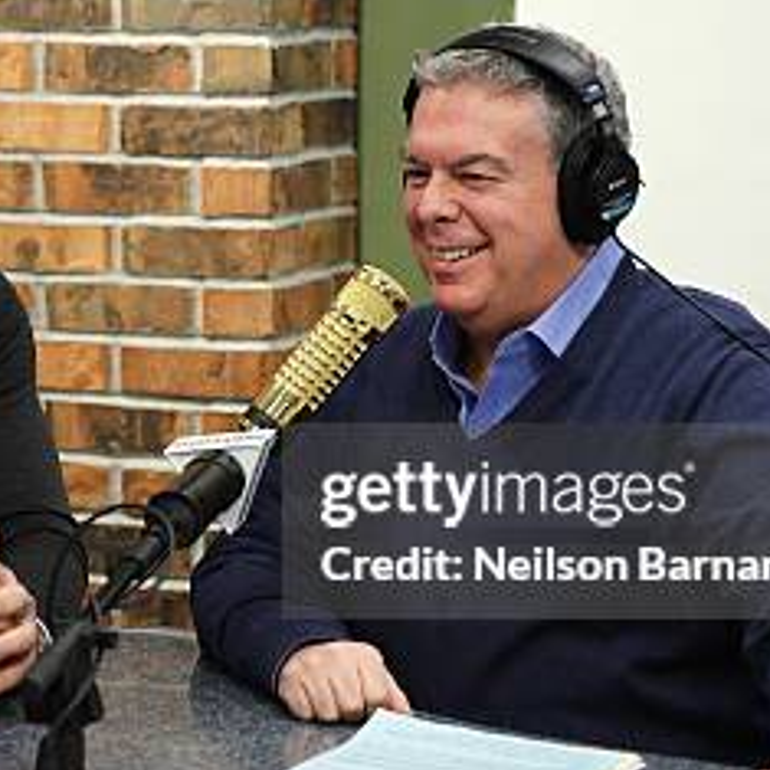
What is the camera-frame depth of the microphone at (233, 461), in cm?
233.4
